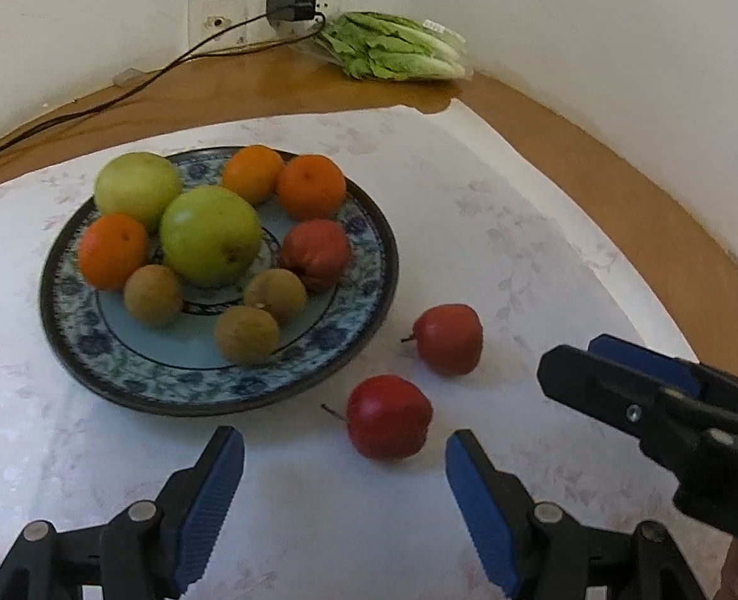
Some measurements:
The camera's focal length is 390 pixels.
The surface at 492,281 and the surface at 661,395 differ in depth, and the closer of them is the surface at 661,395.
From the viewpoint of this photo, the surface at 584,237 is 25.7 cm away.
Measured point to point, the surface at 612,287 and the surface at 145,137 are 37.8 cm apart.
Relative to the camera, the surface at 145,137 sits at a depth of 26.8 cm.
